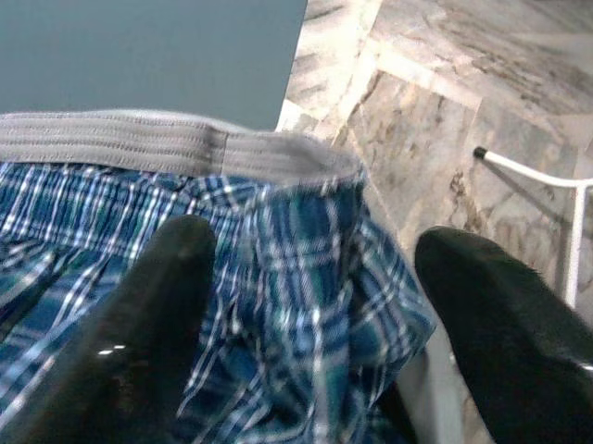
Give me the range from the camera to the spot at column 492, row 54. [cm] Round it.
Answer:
108 centimetres
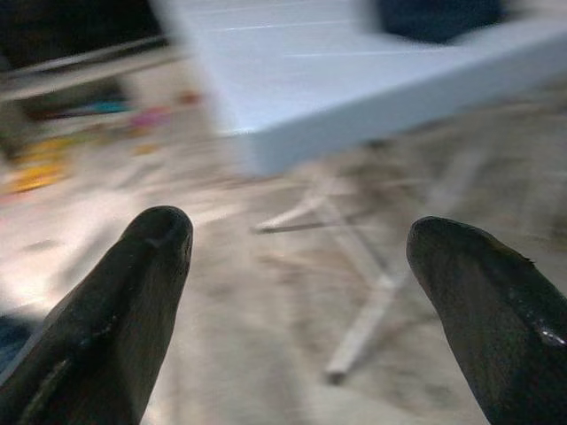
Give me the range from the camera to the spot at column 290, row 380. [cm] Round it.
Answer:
82 centimetres
